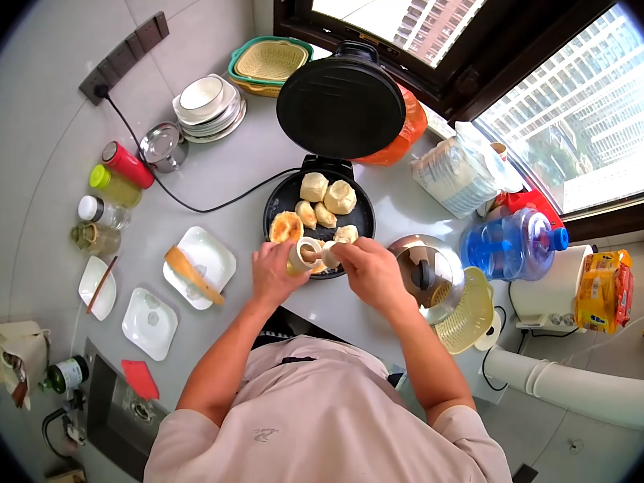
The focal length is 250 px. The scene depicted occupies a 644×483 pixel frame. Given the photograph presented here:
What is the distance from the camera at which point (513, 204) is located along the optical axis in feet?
2.001

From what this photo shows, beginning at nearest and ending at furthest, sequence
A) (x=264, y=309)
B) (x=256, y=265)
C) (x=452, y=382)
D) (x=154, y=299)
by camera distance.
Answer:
(x=452, y=382) < (x=264, y=309) < (x=256, y=265) < (x=154, y=299)

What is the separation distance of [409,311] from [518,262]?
405 millimetres

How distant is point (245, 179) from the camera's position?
2.451 ft

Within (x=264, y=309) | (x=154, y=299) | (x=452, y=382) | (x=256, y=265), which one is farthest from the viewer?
(x=154, y=299)

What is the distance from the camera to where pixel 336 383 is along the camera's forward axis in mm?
364

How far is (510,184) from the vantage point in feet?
1.678

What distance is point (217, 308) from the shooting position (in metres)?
0.587

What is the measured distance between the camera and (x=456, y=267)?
61.0 centimetres

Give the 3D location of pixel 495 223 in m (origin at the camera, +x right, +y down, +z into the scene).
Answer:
(0.539, -0.058, 0.630)

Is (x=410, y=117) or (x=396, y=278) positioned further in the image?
(x=410, y=117)

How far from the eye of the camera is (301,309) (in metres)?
1.262

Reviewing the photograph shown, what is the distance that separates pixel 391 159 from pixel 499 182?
1.082ft

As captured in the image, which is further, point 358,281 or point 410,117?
point 410,117

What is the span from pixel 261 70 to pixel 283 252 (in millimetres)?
679

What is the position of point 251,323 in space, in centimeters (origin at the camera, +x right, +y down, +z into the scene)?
(-12.9, 15.0, 42.5)

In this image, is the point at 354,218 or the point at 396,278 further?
the point at 354,218

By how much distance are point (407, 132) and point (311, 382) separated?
62.9 centimetres

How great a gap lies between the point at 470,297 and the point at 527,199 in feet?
1.214

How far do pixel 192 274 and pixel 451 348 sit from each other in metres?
0.780

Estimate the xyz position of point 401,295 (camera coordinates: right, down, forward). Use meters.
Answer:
(0.123, 0.084, 0.367)

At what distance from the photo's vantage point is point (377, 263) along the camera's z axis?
36.6 centimetres

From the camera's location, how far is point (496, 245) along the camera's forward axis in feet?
2.042
